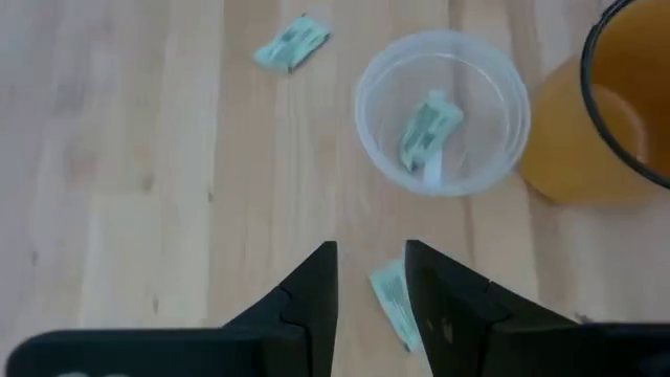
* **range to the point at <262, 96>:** 10.5 inches
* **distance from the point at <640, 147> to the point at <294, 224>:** 9.6 inches
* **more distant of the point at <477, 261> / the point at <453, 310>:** The point at <477, 261>
